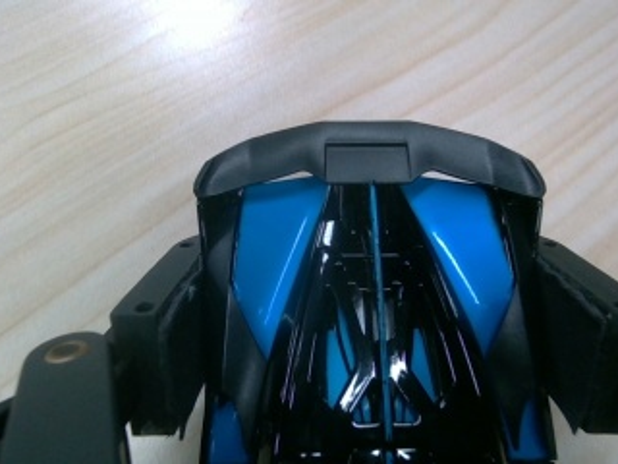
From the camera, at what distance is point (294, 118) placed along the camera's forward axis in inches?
5.16

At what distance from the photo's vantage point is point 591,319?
6.4 cm

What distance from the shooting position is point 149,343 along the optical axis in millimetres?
66

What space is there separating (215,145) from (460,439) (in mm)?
100

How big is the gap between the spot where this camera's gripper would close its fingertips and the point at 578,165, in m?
0.07

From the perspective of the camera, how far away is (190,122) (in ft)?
0.43

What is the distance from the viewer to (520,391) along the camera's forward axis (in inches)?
2.75

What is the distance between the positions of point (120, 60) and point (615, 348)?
0.509 feet

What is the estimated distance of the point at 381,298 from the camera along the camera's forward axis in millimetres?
74

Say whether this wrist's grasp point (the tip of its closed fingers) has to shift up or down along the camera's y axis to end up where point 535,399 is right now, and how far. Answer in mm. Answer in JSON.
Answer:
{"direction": "down", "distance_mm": 21}

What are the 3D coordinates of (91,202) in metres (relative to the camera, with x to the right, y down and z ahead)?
(-0.062, -0.009, 0.121)

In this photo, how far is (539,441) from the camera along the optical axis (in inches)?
2.67

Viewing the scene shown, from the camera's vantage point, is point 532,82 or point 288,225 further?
point 532,82

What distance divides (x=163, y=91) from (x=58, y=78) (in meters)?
0.04

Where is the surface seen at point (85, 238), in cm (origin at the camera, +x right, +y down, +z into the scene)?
(-6.1, 0.2, 11.6)

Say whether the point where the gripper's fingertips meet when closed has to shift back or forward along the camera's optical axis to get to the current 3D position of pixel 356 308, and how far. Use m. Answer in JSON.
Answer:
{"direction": "back", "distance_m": 0.039}

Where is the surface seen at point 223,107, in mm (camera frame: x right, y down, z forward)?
(-27, -39, 133)

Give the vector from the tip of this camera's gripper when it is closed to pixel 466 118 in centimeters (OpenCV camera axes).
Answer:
(3.6, -4.3, 1.7)

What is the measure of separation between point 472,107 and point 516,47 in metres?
0.03

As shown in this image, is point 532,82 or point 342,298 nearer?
point 342,298

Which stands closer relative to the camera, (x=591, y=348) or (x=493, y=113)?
(x=591, y=348)

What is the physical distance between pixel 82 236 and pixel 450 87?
0.12 meters

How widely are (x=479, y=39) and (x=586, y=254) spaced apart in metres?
0.08

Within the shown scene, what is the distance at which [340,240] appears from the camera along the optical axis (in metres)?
0.08

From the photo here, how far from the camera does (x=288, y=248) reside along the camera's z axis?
74 mm
